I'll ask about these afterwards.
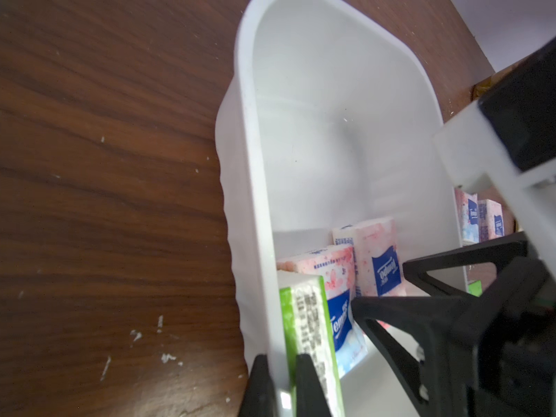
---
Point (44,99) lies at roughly 0.11 m from the camera.
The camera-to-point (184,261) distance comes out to 0.13 m.
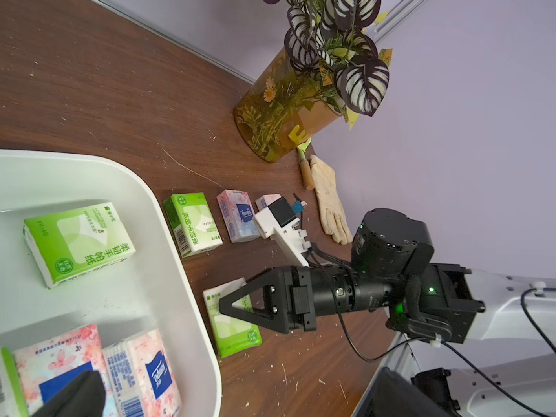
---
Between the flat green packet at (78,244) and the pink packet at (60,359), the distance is 0.08 m.
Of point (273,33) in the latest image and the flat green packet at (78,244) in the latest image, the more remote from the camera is point (273,33) in the latest image.
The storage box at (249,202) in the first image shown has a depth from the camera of 0.08 m.
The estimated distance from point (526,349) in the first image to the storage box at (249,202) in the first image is 0.11 m.
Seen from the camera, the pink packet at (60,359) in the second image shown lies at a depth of 0.16 m.
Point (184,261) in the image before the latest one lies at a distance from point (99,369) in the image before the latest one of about 0.05 m.
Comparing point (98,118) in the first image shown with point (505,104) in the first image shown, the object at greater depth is point (98,118) in the first image shown.
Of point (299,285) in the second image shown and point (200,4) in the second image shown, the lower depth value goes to point (299,285) in the second image shown.
